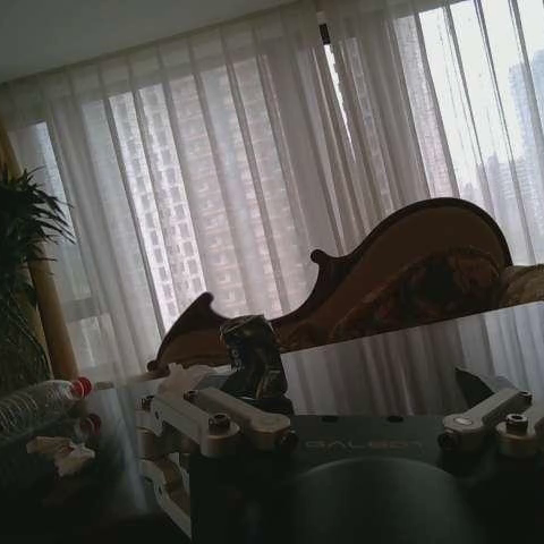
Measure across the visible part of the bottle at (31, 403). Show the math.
Actual size ≈ 5.5 cm
Edges: (25, 387), (39, 425)
Apparent size = √((39 - 25)² + (425 - 387)²) = 40 px
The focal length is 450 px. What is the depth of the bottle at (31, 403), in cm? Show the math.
Distance = focal length × actual size / apparent size = 450 × 5.5 / 40 = 61.9 cm
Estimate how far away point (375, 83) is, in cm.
249.4
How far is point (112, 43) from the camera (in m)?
2.311
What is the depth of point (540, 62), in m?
2.402
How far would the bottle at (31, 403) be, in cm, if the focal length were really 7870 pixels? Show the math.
Distance = focal length × actual size / apparent size = 7870 × 5.5 / 40 = 1082.1 cm
